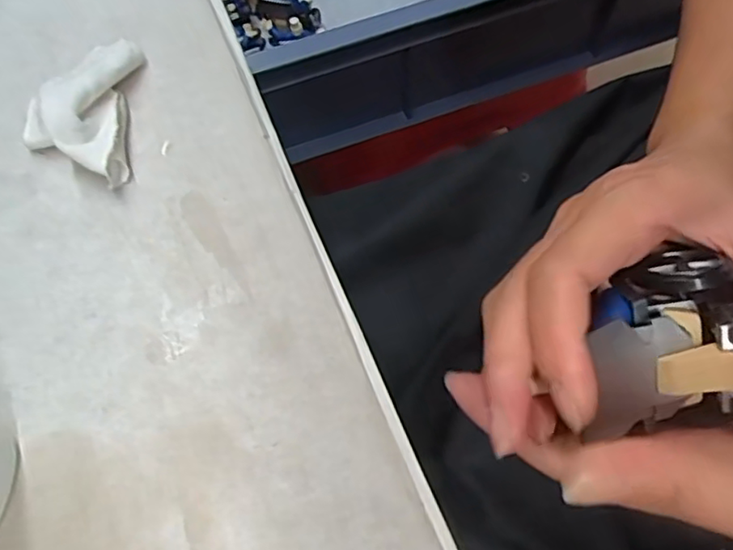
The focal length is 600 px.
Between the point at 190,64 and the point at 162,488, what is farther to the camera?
the point at 190,64

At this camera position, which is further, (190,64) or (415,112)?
(415,112)

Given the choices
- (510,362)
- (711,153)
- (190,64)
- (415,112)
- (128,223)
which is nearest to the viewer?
(510,362)

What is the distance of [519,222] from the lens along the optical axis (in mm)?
307

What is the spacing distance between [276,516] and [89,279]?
9.9 centimetres

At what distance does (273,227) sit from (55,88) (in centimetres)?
9.2

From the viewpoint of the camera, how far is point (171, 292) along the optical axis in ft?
0.64

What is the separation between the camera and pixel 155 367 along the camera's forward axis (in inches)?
7.26

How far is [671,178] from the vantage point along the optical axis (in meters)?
0.18

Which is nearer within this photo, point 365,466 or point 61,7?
point 365,466

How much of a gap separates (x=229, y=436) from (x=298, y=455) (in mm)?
21

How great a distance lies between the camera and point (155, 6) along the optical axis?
0.25 m

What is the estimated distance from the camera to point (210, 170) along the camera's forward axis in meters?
0.21

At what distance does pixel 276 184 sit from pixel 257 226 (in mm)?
18

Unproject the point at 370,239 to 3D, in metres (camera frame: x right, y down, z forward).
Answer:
(0.002, -0.018, 0.314)

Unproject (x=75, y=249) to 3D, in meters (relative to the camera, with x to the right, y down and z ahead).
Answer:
(-0.099, -0.009, 0.203)

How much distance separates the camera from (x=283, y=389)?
0.590ft

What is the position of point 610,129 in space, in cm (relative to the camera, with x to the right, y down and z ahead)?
(12.8, -7.7, 31.5)

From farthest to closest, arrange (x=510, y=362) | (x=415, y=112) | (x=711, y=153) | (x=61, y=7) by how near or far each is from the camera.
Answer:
(x=415, y=112)
(x=61, y=7)
(x=711, y=153)
(x=510, y=362)

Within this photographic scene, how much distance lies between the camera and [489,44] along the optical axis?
0.55 m

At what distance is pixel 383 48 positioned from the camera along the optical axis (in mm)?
424

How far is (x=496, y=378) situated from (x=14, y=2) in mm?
253

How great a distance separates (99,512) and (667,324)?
166mm
